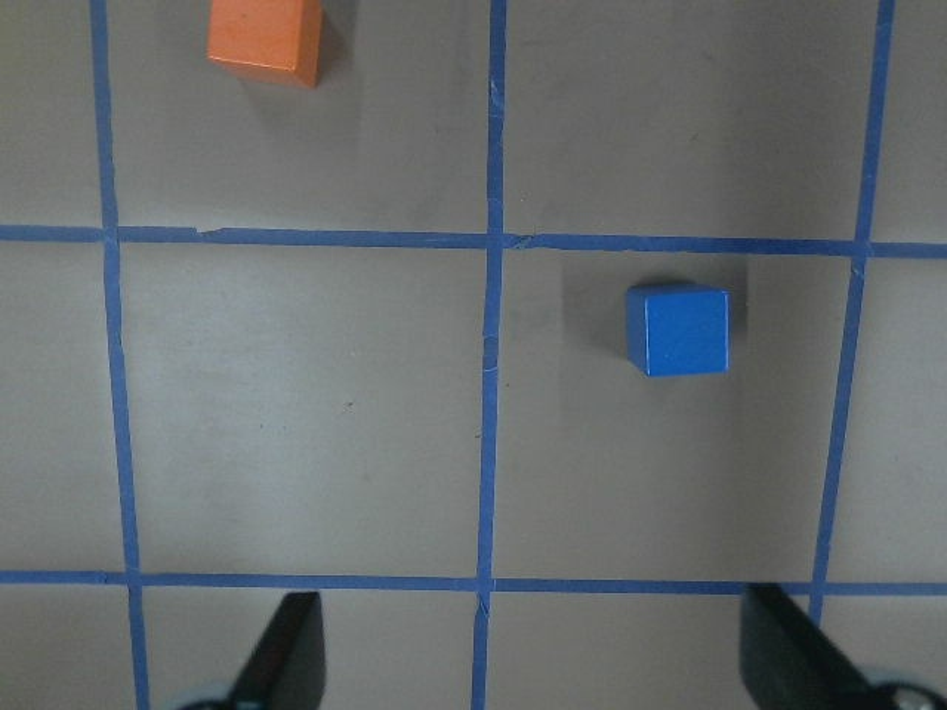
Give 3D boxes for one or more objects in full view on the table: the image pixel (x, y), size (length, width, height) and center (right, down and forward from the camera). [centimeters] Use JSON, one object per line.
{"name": "blue cube", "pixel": [675, 329], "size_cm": [5.3, 5.2, 5.1], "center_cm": [12.2, -1.8, 42.8]}

